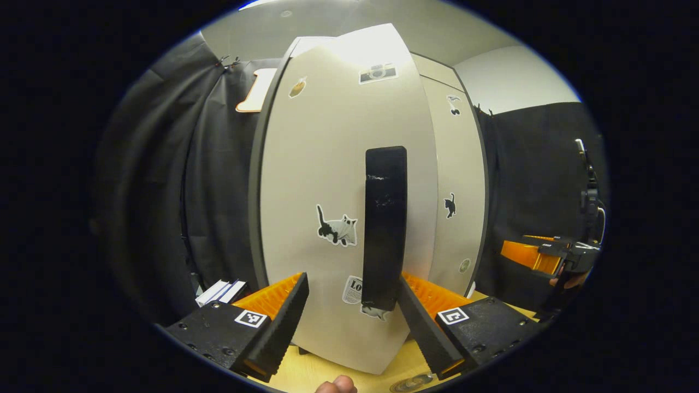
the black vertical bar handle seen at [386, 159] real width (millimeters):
30
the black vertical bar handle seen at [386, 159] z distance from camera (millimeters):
120
